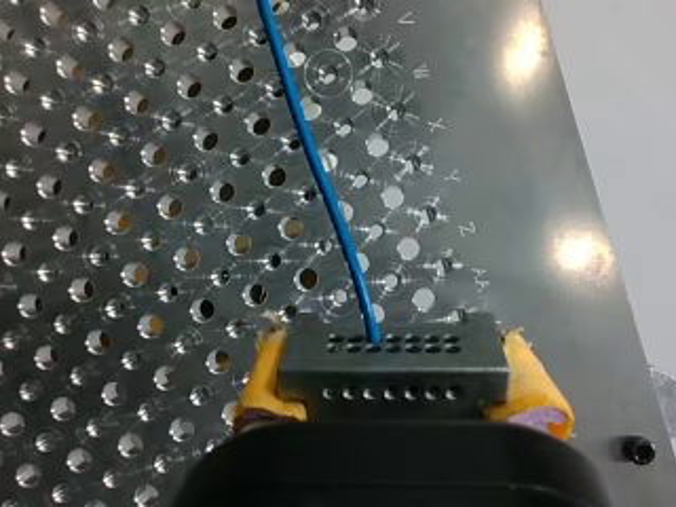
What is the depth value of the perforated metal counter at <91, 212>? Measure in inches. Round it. 10 in.
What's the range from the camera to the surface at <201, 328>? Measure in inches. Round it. 9 in.
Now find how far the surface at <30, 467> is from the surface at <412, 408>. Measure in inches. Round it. 7 in.
